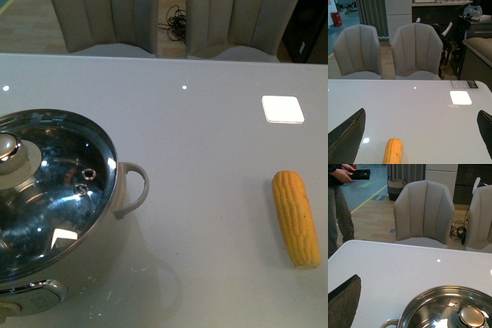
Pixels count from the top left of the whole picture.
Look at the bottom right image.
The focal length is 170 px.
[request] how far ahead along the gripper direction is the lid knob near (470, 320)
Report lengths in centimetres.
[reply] 9.5 centimetres
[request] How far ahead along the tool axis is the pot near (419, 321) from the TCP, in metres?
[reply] 0.156 metres
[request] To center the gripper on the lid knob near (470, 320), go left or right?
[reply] right
